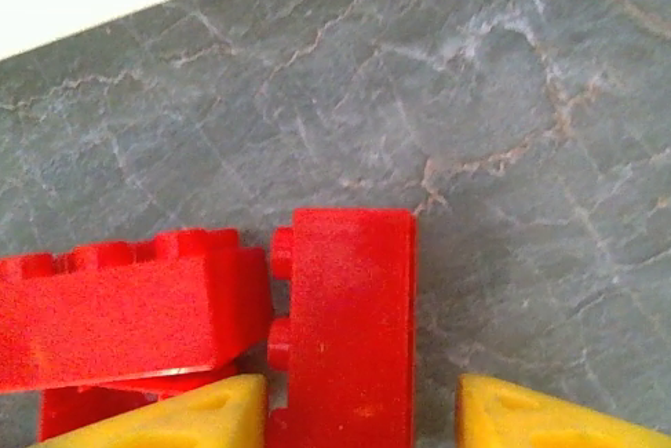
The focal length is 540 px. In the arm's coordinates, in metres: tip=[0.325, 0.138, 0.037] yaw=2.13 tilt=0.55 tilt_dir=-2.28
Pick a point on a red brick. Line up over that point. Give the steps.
Red brick: pixel (349, 341)
Going straight down, the gripper lands at: (363, 400)
Gap right in the picture ≈ -0.001 m
Gap up in the picture ≈ 0.011 m
Picture right, in the arm's axes = (cos(yaw), sin(yaw)) = (cos(2.13), sin(2.13)) = (-0.531, 0.848)
Picture up, in the arm's axes = (-sin(yaw), cos(yaw)) = (-0.848, -0.531)
Move = gap right × picture right + gap up × picture up = -0.001 × (-0.531, 0.848) + 0.011 × (-0.848, -0.531) = (-0.009, -0.007) m
Goal = tip + move = (0.325, 0.138) + (-0.009, -0.007) = (0.316, 0.131) m
Distance to move = √((-0.009)² + (-0.007)²) = 0.011 m
Lined up to begin with (within 0.02 m)? 0.011 < 0.02, so yes
